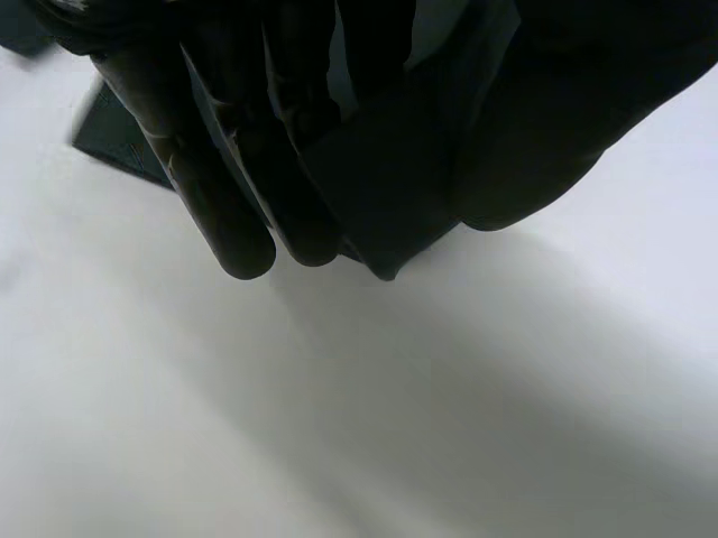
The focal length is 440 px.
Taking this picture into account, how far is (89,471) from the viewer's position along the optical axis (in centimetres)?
34.3

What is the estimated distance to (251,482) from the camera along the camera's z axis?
1.062 feet

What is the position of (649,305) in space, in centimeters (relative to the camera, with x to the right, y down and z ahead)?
(20.4, 2.3, 30.9)

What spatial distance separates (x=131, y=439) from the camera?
1.128 feet

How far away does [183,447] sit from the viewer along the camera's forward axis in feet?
1.11

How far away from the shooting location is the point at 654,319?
306mm

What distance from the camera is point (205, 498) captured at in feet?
1.07

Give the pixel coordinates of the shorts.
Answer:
[381, 191]

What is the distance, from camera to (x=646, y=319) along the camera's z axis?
12.08 inches

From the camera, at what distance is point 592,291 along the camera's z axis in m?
0.32
